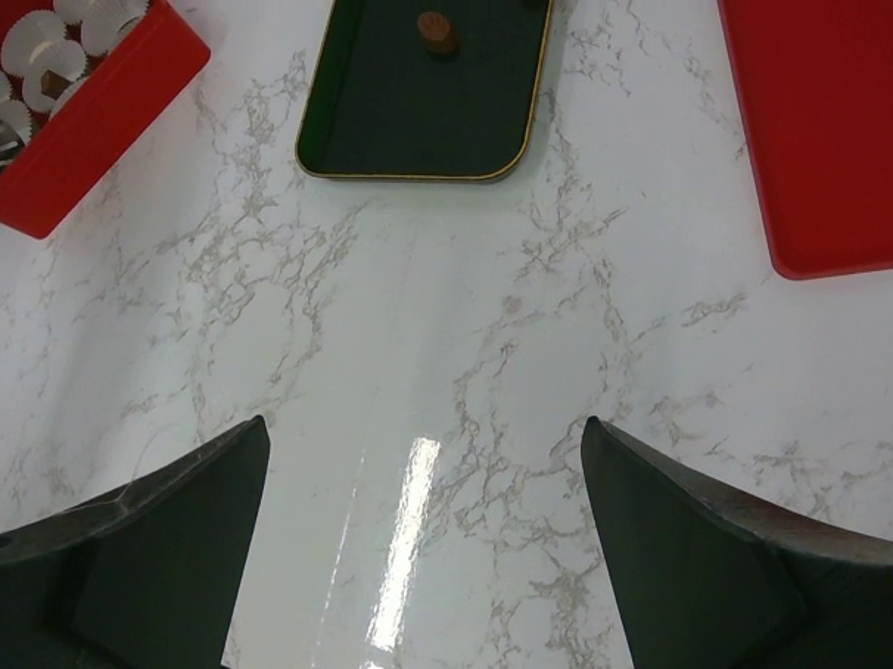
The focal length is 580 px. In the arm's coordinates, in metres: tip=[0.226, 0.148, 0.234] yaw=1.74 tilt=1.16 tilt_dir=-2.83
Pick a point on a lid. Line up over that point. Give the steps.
Lid: pixel (830, 133)
Where the gripper would land: (541, 482)
Error right in the image ≈ 0.190 m
Error up in the image ≈ 0.202 m
Image right, in the arm's axes = (cos(yaw), sin(yaw)) = (cos(1.74), sin(1.74)) = (-0.168, 0.986)
Image up, in the arm's axes = (-sin(yaw), cos(yaw)) = (-0.986, -0.168)
Move = error right × image right + error up × image up = 0.190 × (-0.168, 0.986) + 0.202 × (-0.986, -0.168) = (-0.231, 0.153) m
Target = tip + move = (0.226, 0.148) + (-0.231, 0.153) = (-0.005, 0.301) m
Length of the move = √((-0.231)² + 0.153²) = 0.277 m
Lined up before moving (within 0.02 m)? 0.277 ≥ 0.02, so no
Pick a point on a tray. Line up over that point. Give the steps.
Tray: pixel (403, 133)
Where the gripper would land: (541, 482)
Error right in the image ≈ -0.088 m
Error up in the image ≈ 0.266 m
Image right, in the arm's axes = (cos(yaw), sin(yaw)) = (cos(1.74), sin(1.74)) = (-0.168, 0.986)
Image up, in the arm's axes = (-sin(yaw), cos(yaw)) = (-0.986, -0.168)
Move = error right × image right + error up × image up = -0.088 × (-0.168, 0.986) + 0.266 × (-0.986, -0.168) = (-0.247, -0.131) m
Target = tip + move = (0.226, 0.148) + (-0.247, -0.131) = (-0.021, 0.017) m
Length of the move = √((-0.247)² + (-0.131)²) = 0.280 m
Lined up before moving (within 0.02 m)? 0.280 ≥ 0.02, so no
